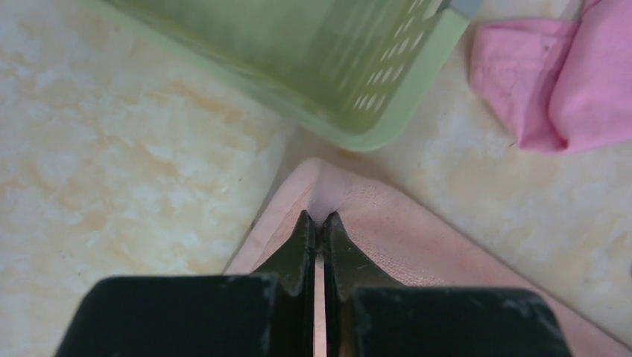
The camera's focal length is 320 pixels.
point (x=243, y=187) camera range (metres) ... 0.218
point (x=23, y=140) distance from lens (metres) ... 0.206
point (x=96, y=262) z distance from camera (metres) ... 0.226
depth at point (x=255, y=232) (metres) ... 0.222
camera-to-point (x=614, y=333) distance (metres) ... 0.253
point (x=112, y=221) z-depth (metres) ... 0.220
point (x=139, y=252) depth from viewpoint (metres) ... 0.226
